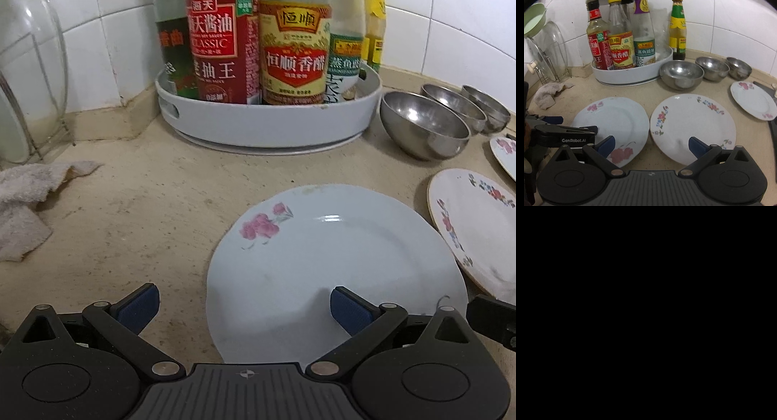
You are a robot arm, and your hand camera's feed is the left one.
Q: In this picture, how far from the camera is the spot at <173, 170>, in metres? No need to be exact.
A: 0.26 m.
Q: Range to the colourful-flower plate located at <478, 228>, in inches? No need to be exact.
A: 8 in.
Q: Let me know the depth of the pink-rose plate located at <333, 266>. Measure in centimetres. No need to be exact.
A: 17 cm.
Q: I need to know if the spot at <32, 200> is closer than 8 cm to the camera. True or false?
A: False.
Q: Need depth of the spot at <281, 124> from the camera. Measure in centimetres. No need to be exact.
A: 24 cm.
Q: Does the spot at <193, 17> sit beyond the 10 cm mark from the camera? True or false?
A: True.
